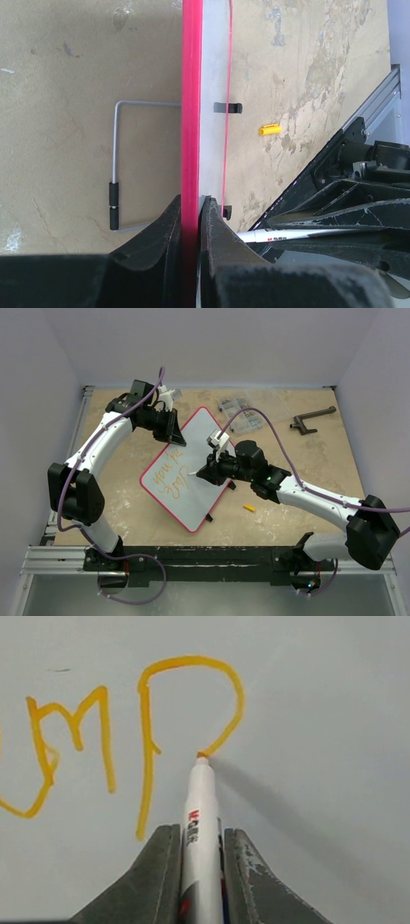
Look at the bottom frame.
I want to know how far the marker at (x=200, y=796) is from the camera. I need it in cm. 15.4 cm.
In the actual world, point (x=314, y=839) is how far from the marker at (x=200, y=796)? I need it in cm. 5.3 cm.
what is distance of point (x=234, y=743) to the camera
I need it in cm. 18.1 cm.
